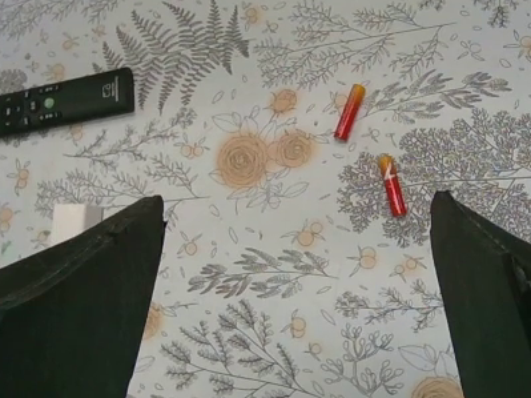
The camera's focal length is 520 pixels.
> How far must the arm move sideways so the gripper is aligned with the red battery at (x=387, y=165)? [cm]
right 6cm
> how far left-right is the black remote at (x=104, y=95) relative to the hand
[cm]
left 16cm
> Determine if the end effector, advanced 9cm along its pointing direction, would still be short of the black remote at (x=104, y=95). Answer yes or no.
yes
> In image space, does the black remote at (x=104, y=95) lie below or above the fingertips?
above
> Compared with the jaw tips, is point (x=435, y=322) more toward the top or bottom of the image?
bottom
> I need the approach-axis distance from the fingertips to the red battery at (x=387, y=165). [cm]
15cm
